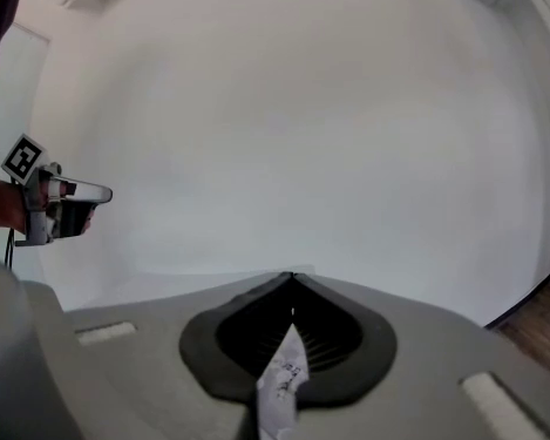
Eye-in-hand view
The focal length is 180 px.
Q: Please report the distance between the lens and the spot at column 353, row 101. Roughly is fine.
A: 0.45 metres
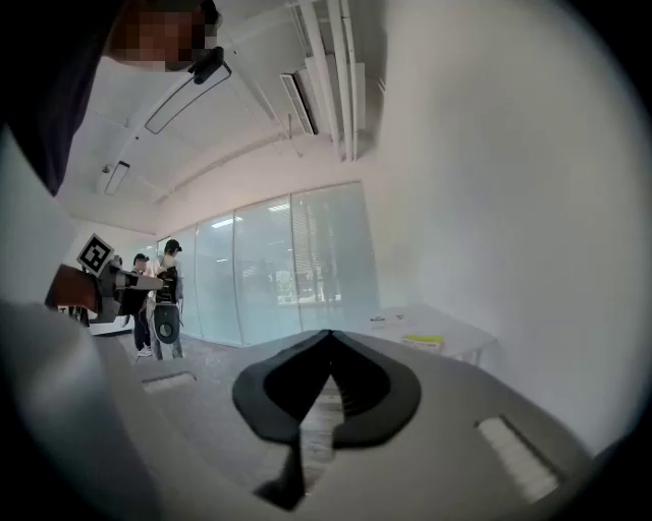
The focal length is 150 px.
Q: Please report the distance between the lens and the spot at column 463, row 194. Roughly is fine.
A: 0.50 metres
